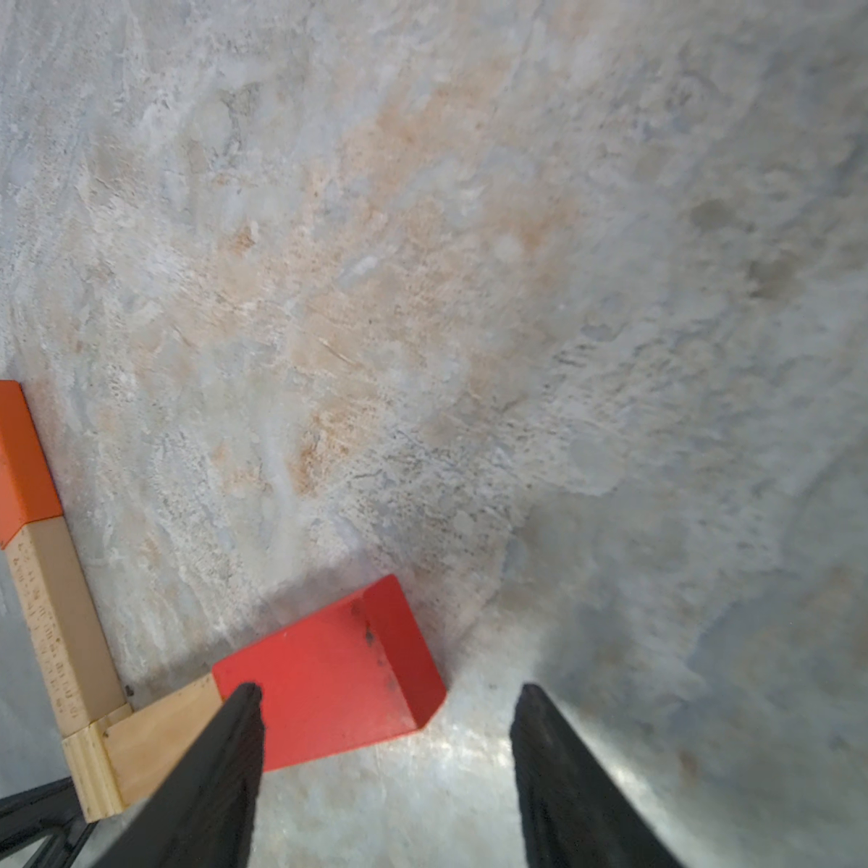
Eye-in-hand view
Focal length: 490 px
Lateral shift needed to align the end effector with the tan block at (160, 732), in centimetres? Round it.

Close to 7 cm left.

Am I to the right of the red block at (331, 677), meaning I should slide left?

yep

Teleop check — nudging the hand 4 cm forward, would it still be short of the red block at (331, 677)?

nope

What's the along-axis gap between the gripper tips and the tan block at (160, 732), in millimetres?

36 mm in the pointing direction.

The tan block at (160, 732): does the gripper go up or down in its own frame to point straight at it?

Shift down.

